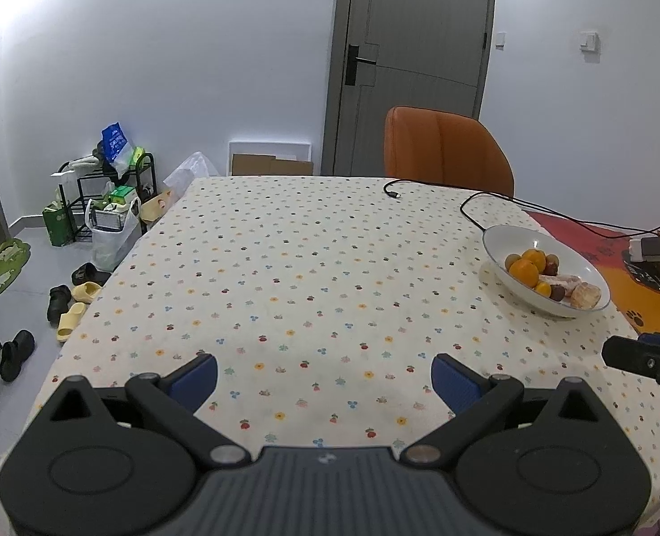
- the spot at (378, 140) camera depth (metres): 1.789
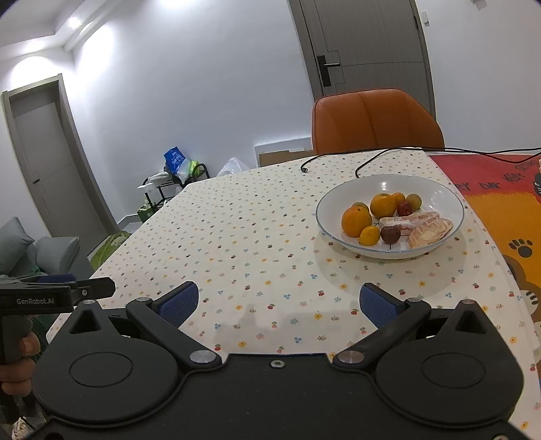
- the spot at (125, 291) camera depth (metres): 0.354
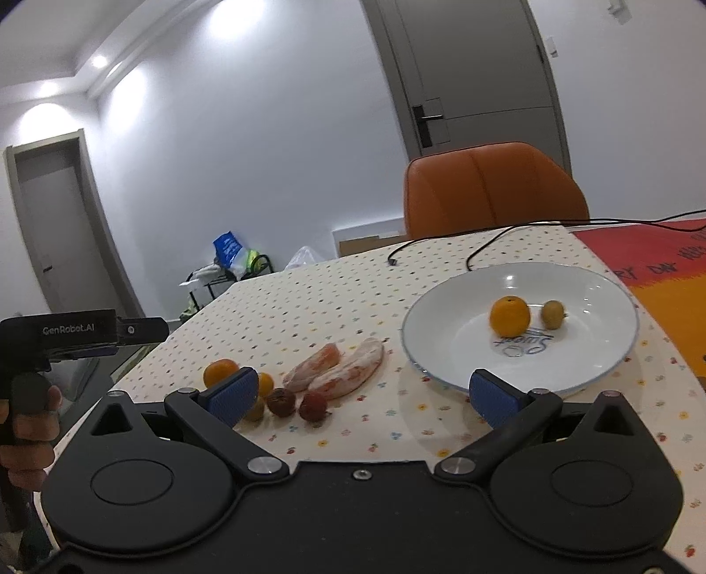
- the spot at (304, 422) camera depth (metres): 0.258
